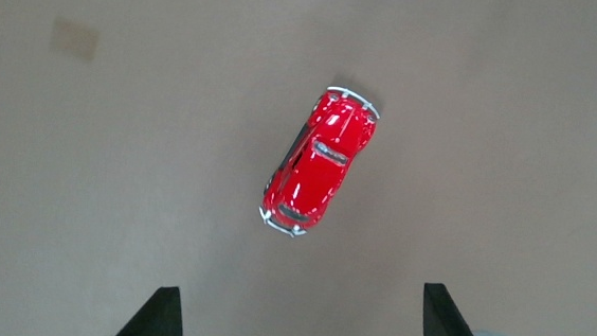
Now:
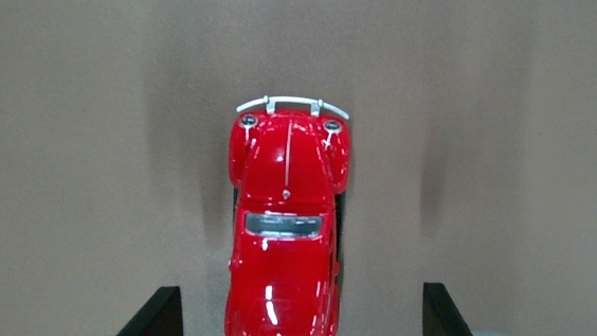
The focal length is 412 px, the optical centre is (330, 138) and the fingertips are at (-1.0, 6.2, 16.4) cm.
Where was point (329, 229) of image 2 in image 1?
[347, 166]
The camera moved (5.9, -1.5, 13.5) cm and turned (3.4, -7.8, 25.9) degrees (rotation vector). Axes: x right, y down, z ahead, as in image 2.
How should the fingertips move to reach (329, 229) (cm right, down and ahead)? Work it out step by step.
Same point in image 1: (347, 166)
Lens distortion: small
With the camera's turn undone = (347, 166) rotated by (-3.4, 7.8, -25.9) degrees = (419, 167)
Disparity in x = 419 − 329 = 90 px
Pixels from centre = 419 − 330 = 89 px
Depth = (focal length × move right − pixels from centre × move ahead) / disparity = (412 × 5.9 − 89 × 13.5) / 90 = (2430.8 − 1201.5) / 90 = 1229.3 / 90 = 13.7 cm
Right of the camera = (x − centre x) × depth / focal length = (329 − 330) × 13.7 / 412 = 0.0 cm
Down from the camera = (y − centre y) × depth / focal length = (229 − 138) × 13.7 / 412 = 3.0 cm
From the fingertips = (right, down, depth) − fingertips = (0.0, 3.0, 13.7) − (-1.0, 6.2, 16.4) = (1.0, -3.2, -2.7) cm
Between the fingers? no
